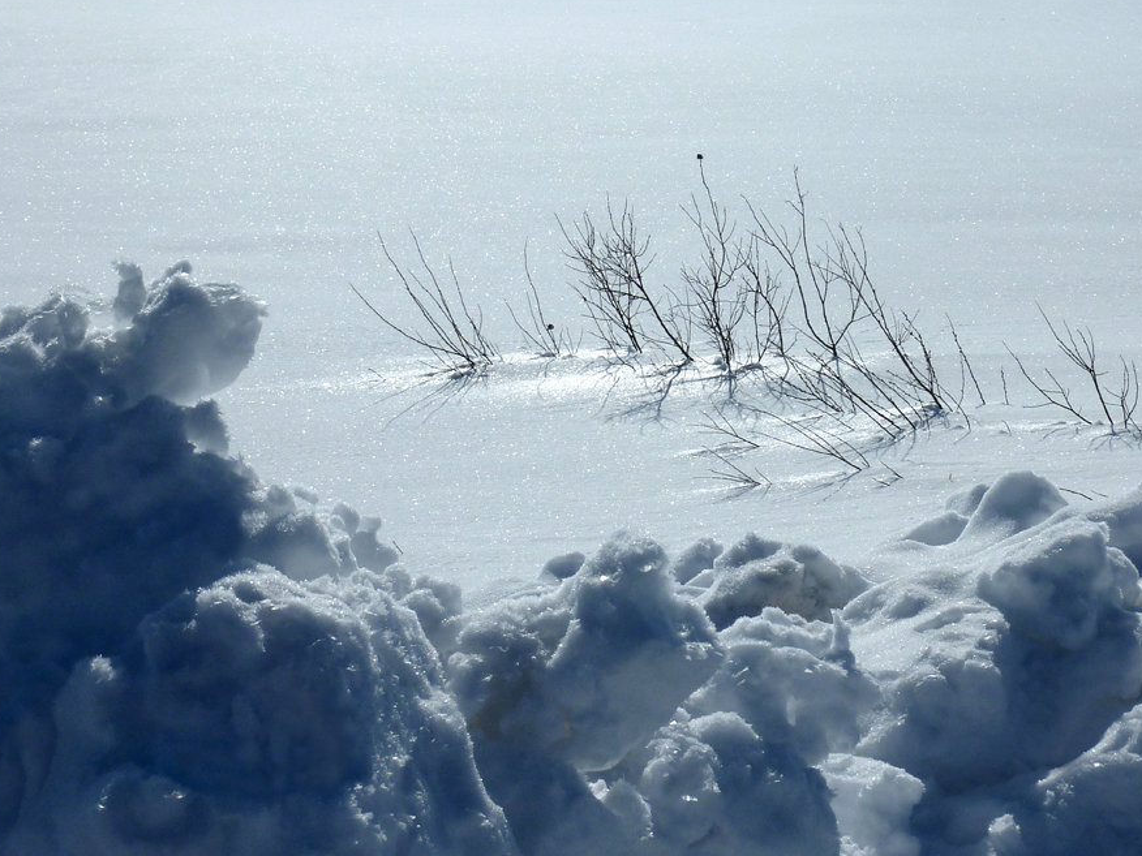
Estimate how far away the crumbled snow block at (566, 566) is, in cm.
305.5
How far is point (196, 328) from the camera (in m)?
2.064
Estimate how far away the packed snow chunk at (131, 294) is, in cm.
214.3
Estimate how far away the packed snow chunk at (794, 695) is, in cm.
215.4
